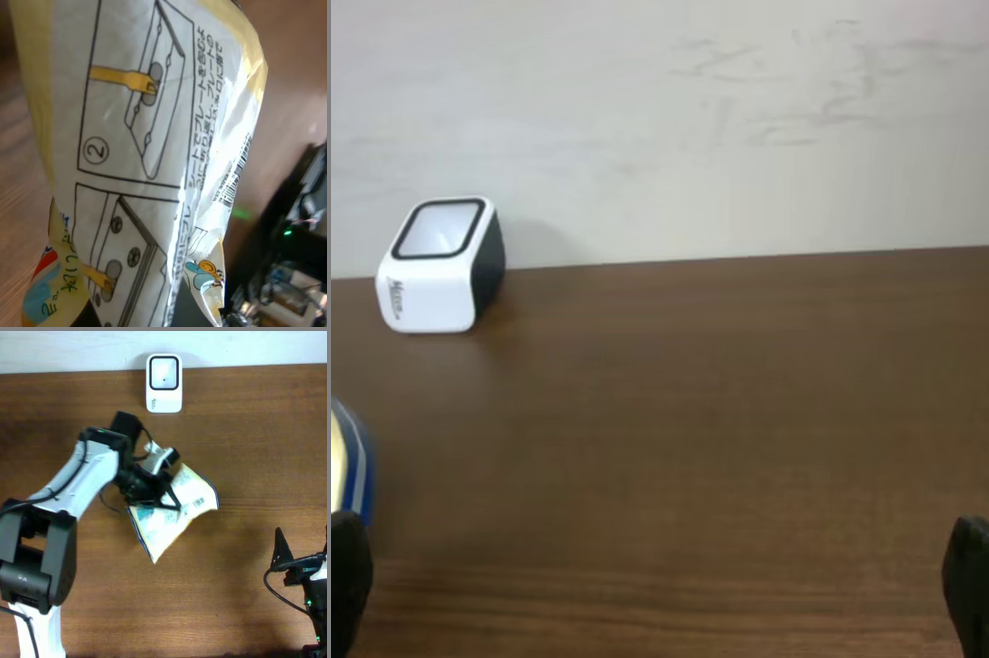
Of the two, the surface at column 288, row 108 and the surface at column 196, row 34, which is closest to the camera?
That would be the surface at column 196, row 34.
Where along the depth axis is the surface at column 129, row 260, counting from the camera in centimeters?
6.7 cm or so.
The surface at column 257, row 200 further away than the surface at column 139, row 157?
Yes
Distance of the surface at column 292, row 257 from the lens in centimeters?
I'd estimate 41.6 cm.
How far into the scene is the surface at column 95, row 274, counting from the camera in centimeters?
Roughly 6.8 cm from the viewpoint.
